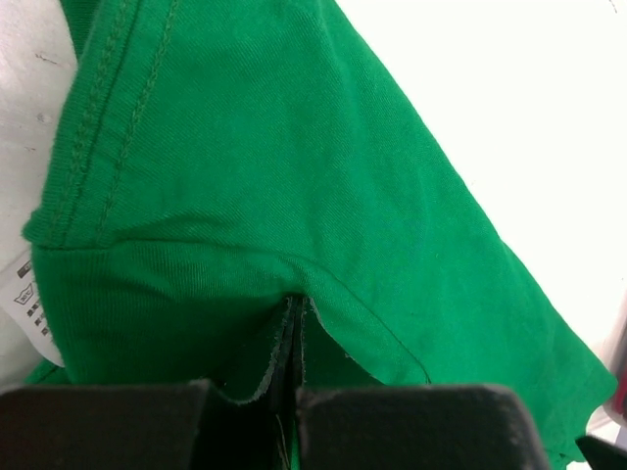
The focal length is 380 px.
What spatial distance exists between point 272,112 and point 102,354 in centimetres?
8.7

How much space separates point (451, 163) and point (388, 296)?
7.0cm

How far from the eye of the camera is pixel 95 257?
0.10m

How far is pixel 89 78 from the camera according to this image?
0.09 meters

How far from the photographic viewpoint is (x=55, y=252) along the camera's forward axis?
0.304 ft

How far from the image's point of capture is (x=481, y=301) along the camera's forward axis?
23.4 cm

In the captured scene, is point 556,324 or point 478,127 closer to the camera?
point 478,127

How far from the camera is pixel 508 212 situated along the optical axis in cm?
23.9

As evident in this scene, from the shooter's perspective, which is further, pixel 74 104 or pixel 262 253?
pixel 262 253

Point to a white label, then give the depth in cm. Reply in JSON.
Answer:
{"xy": [27, 299], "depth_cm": 10.0}

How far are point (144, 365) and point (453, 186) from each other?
0.15m

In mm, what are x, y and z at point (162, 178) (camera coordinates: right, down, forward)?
(-43, -16, 103)

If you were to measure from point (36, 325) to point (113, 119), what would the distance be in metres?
0.06

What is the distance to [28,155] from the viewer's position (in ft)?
0.31

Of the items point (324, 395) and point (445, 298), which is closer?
point (324, 395)

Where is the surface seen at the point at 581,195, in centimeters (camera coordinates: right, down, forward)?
(20.9, -3.4, 30.1)

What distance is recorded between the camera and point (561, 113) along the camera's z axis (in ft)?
0.81

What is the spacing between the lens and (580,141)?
27.6 centimetres
